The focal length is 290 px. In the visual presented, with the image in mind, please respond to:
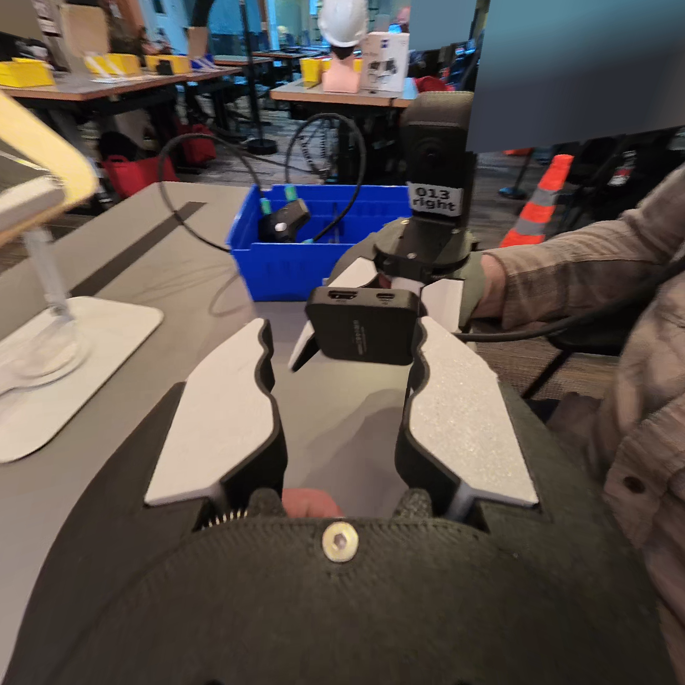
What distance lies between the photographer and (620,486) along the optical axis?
22.7 centimetres

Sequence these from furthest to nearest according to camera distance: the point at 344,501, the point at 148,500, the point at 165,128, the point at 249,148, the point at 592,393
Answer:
the point at 249,148 > the point at 165,128 > the point at 592,393 > the point at 344,501 > the point at 148,500

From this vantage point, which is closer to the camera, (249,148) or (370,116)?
(370,116)

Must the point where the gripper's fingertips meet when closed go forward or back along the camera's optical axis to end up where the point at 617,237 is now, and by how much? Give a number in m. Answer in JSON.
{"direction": "forward", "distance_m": 0.167}

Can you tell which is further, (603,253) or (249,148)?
(249,148)

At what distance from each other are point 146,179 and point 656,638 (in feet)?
10.159

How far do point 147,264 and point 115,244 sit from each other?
11.1 cm

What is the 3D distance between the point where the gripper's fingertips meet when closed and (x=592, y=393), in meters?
1.488

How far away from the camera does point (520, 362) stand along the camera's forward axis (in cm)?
129.4

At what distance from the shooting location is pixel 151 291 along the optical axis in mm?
455

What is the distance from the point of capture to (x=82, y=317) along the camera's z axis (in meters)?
0.404

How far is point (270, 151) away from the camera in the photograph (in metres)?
3.378

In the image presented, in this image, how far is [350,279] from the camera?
21.2cm

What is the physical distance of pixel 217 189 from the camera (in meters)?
0.755

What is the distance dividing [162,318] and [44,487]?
0.226 m

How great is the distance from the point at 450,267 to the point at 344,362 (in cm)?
19.7

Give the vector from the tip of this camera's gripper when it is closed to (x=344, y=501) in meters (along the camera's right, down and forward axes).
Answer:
(0.001, 0.153, 0.116)

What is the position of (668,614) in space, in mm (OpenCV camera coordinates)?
(227, 189, 200)

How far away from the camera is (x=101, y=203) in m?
2.097

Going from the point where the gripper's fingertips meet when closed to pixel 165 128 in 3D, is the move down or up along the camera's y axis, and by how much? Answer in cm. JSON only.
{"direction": "up", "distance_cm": 197.5}

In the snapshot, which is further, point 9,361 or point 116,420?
point 9,361

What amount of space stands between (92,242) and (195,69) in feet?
11.328

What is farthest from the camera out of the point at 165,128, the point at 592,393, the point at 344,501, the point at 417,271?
the point at 165,128

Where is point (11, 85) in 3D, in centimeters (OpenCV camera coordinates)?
(-189.3, -147.0, 164.4)

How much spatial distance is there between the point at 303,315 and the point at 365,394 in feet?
0.522

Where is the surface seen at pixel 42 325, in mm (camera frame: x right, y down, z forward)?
(-407, -22, 389)

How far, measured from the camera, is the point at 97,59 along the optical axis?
1.909m
